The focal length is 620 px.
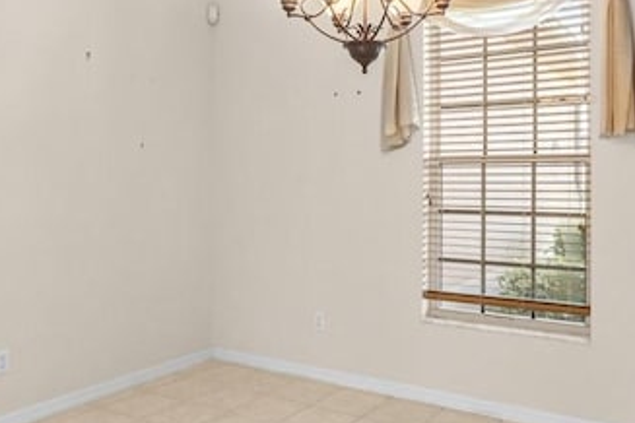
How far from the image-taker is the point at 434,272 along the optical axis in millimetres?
3544

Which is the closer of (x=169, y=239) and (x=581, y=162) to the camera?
(x=581, y=162)

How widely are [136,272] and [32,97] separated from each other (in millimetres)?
1203

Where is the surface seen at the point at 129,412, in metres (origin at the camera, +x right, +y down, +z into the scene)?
(-1.02, 1.09, 3.48)

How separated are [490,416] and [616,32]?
2041 millimetres

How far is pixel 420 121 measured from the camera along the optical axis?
3442mm

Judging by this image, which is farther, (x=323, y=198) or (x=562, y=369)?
(x=323, y=198)

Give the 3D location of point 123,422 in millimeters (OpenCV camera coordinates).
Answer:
(-1010, 1100, 3347)

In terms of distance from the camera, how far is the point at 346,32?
7.55ft

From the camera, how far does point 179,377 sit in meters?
4.05

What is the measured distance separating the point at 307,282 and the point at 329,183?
2.13 ft

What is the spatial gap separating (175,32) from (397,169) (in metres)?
1.74

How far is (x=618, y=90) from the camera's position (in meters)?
2.75

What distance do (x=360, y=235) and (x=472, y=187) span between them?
74 cm

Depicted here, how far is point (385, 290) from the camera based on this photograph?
3.65 meters

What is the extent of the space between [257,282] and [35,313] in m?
1.36

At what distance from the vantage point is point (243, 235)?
4248 millimetres

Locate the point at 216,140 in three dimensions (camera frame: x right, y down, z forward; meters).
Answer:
(-0.69, -0.50, 4.34)

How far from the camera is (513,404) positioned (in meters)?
3.25

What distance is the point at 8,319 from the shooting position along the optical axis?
3.25 meters

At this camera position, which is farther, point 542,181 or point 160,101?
point 160,101
